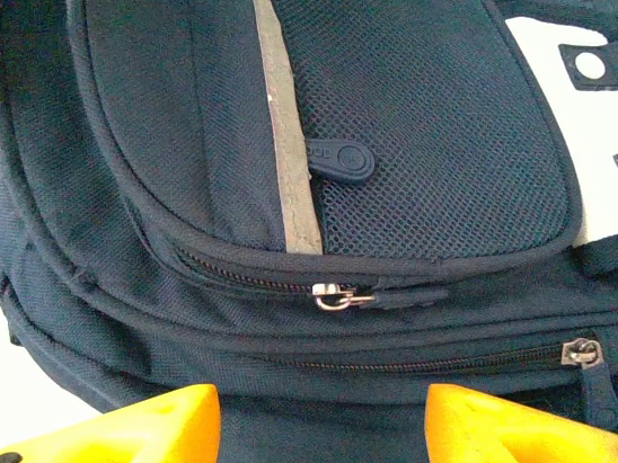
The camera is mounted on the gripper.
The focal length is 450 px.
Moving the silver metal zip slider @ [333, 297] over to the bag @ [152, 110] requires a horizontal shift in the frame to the left.
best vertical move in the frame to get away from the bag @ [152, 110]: down
